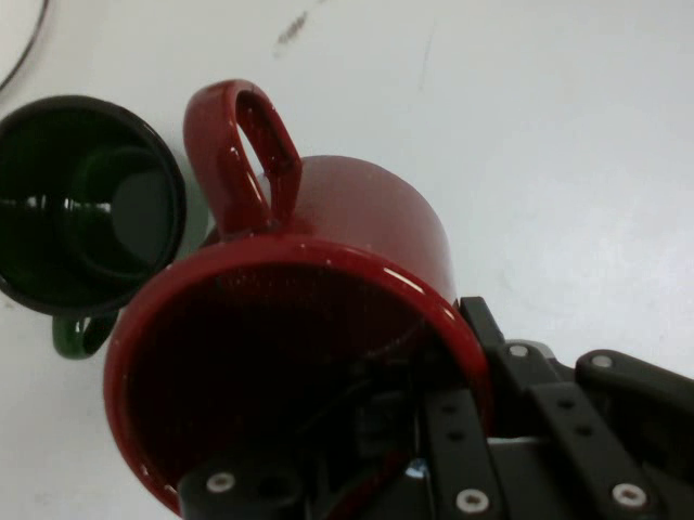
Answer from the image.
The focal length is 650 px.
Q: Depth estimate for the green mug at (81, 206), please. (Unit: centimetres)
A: Approximately 32.6 cm.
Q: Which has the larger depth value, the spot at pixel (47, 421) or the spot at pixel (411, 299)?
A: The spot at pixel (47, 421).
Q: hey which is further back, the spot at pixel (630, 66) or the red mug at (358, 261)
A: The spot at pixel (630, 66).
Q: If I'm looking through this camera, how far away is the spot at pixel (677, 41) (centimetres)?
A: Approximately 34.5 cm.
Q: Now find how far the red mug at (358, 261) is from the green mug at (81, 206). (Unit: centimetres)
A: Approximately 23.6 cm.
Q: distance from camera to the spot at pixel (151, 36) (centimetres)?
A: Approximately 34.5 cm.
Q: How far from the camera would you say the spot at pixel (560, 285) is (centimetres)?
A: Approximately 34.6 cm.
